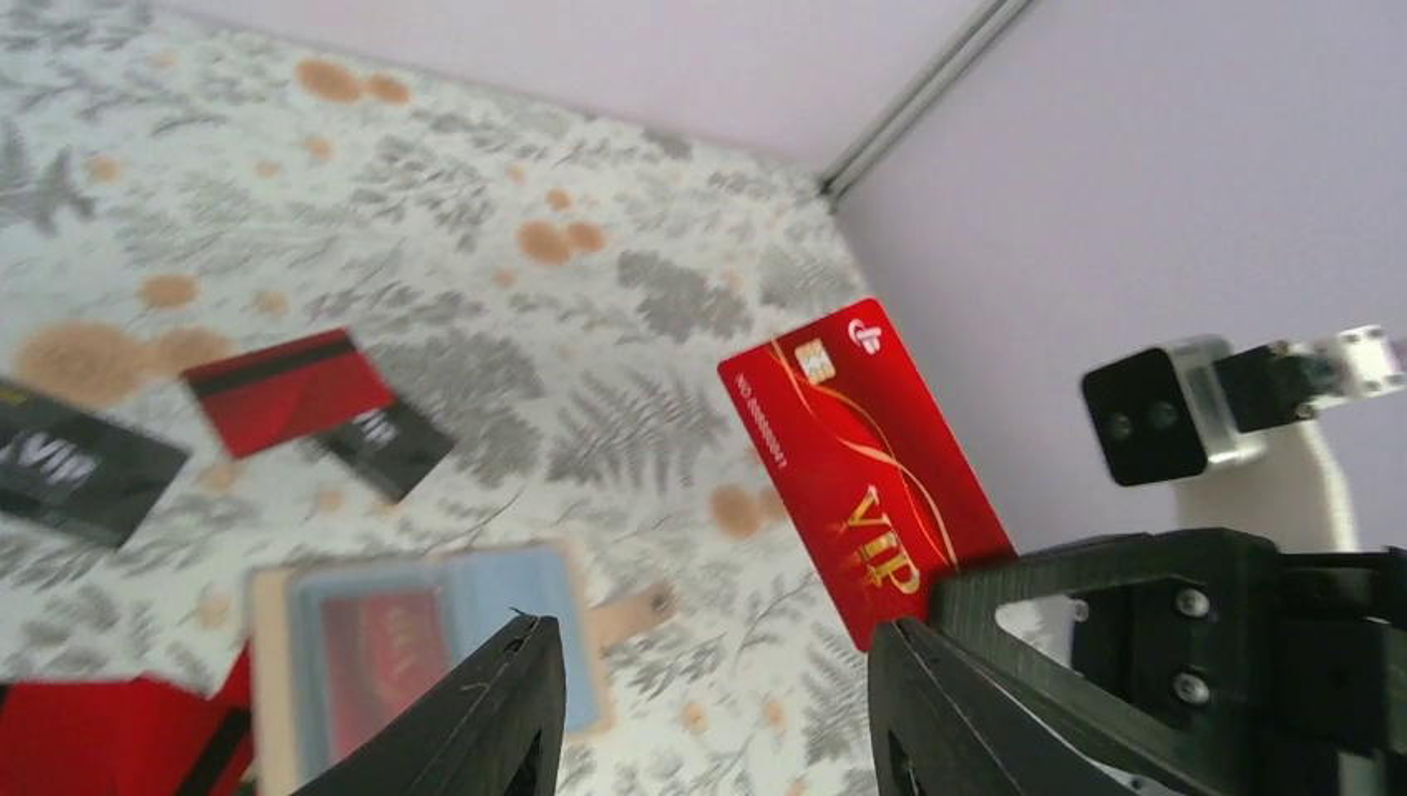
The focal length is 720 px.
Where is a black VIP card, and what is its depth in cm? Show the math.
Location: (90, 471)
Endpoints: (51, 526), (94, 416)
Apparent span = √((94 - 51)² + (526 - 416)²) = 118 px
Actual span ≈ 5.0 cm
Depth = focal length × actual span / apparent span = 720 × 5.0 / 118 = 30.5 cm
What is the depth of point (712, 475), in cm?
50.4
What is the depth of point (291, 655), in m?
0.30
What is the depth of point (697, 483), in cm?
49.3
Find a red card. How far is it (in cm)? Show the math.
Location: (896, 521)
Endpoints: (798, 329), (930, 589)
Apparent span = √((930 - 798)² + (589 - 329)²) = 292 px
Actual span ≈ 7.8 cm
Depth = focal length × actual span / apparent span = 720 × 7.8 / 292 = 19.2 cm
